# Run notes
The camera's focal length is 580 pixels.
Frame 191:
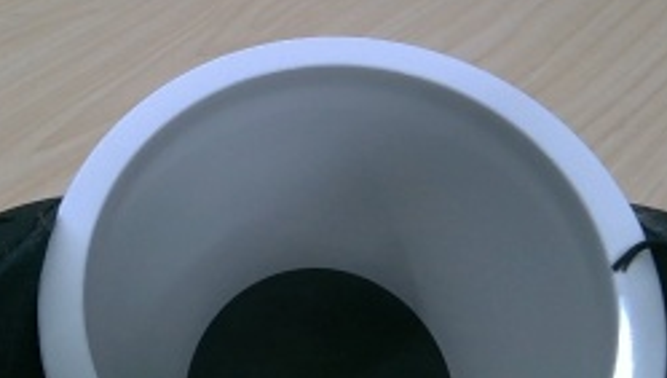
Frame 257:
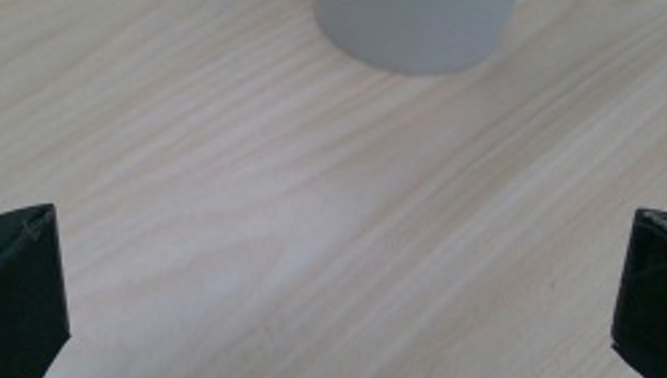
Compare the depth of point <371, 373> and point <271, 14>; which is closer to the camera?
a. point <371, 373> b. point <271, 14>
a.
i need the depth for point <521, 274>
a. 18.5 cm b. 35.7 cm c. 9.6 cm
a.
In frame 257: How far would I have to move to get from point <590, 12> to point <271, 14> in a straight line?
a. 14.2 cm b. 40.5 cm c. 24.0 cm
a.
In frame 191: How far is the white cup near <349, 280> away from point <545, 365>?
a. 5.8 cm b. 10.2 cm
a.
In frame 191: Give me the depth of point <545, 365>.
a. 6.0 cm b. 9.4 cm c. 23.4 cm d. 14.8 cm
b.
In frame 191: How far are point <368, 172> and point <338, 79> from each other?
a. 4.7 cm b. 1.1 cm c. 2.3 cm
c.
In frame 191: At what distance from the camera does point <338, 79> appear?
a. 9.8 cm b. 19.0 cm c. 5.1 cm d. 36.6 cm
a.
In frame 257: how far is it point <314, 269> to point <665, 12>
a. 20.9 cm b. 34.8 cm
a.
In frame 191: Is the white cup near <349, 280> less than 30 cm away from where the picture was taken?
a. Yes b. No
a.
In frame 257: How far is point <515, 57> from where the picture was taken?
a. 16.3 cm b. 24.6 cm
b.
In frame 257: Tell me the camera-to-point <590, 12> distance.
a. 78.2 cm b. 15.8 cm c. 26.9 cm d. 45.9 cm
c.
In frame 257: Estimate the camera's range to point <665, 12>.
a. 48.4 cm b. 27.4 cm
b.
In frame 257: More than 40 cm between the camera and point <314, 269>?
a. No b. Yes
a.
